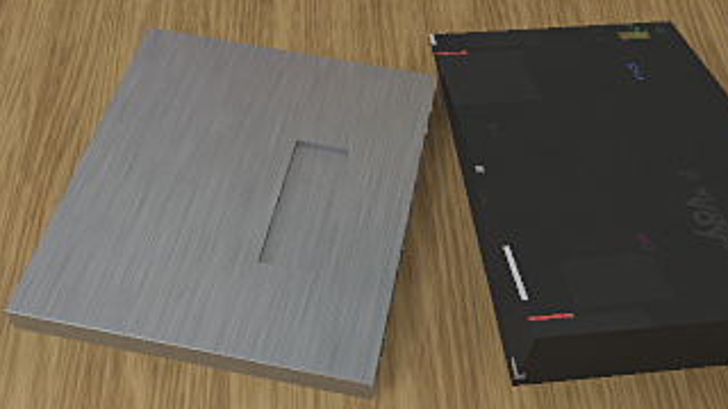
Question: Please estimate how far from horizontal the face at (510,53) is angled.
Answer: About 12 deg.

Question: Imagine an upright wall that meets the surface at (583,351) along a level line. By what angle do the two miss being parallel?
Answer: About 0 deg.

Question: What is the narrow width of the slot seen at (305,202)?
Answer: About 2.3 centimeters.

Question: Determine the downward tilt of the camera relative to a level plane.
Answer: About 54 deg.

